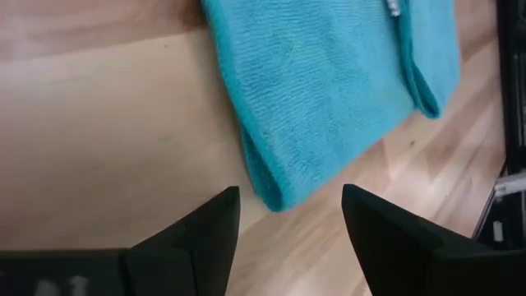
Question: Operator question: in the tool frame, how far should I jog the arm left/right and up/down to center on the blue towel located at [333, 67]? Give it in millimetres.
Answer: 28 millimetres right, 49 millimetres up.

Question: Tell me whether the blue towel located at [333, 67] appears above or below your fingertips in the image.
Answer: Above.

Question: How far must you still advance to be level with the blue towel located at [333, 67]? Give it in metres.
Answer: 0.060 metres.

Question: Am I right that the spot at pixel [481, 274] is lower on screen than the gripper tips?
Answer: Yes.

